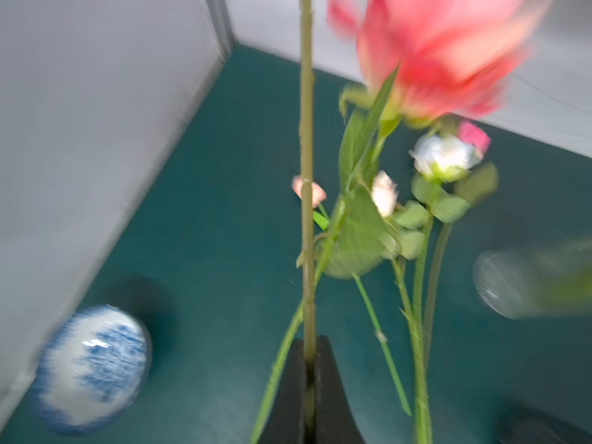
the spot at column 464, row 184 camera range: 38cm
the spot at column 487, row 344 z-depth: 33cm
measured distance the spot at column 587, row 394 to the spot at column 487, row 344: 13cm
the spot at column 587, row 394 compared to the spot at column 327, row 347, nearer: The spot at column 327, row 347
